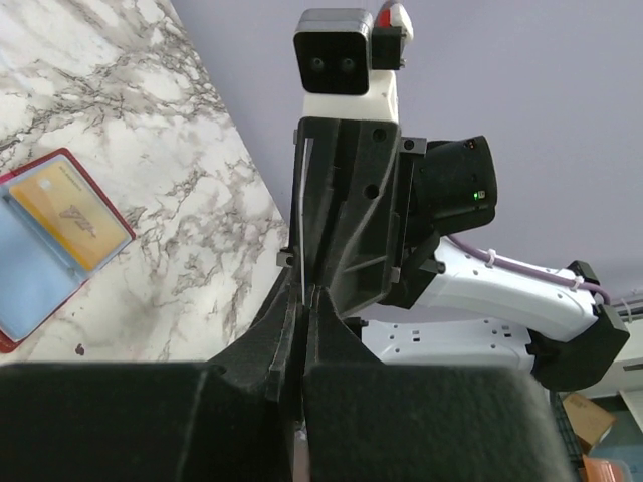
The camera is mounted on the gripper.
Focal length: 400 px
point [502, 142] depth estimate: 25.0 in.
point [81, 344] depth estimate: 12.8 in.
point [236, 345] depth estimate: 3.5 in.
